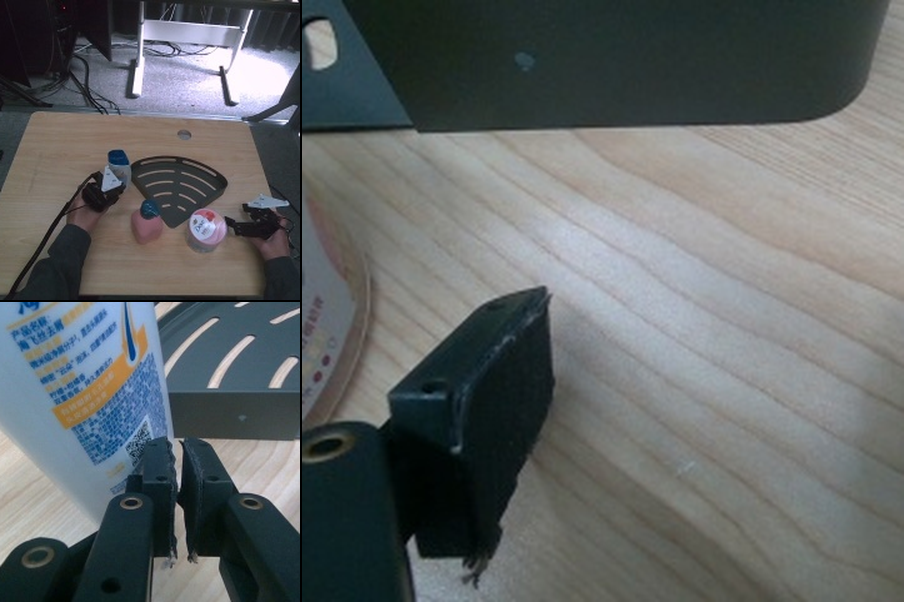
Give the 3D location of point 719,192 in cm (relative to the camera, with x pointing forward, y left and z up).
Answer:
(12.5, -2.7, 2.6)

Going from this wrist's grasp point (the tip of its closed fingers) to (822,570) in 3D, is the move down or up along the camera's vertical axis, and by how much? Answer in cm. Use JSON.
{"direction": "down", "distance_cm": 3.8}

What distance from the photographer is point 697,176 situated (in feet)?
0.42

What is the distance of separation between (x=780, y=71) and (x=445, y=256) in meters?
0.09

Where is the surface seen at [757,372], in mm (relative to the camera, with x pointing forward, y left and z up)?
(103, -30, -14)

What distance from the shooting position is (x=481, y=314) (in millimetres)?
84

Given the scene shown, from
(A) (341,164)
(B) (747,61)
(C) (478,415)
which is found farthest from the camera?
(A) (341,164)

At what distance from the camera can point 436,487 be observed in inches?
2.61

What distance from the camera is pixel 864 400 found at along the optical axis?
3.84 inches

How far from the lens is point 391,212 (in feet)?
0.44

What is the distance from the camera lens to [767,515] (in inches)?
3.58

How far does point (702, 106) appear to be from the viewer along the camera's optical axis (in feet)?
0.42

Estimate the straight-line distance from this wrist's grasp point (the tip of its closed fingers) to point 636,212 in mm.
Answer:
36

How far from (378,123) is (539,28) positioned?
0.180ft

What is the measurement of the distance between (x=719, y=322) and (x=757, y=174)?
41 millimetres

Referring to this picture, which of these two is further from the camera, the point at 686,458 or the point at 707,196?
the point at 707,196

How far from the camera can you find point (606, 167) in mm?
133

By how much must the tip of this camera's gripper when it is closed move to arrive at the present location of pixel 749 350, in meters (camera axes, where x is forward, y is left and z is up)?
(-0.004, -0.004, -0.003)

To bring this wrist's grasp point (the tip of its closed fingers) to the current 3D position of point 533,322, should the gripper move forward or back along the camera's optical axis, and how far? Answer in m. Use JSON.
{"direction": "back", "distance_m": 0.024}

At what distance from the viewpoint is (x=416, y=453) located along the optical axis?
0.214ft

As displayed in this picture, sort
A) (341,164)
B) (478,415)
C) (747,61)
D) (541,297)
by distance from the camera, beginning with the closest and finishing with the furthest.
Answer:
(478,415) → (541,297) → (747,61) → (341,164)

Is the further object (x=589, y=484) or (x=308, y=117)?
(x=308, y=117)

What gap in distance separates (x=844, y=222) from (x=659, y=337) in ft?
0.17

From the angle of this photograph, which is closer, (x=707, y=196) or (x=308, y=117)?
(x=707, y=196)

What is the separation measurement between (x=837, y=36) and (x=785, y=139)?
1.04 inches

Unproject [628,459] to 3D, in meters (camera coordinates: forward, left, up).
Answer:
(0.099, -0.005, -0.029)
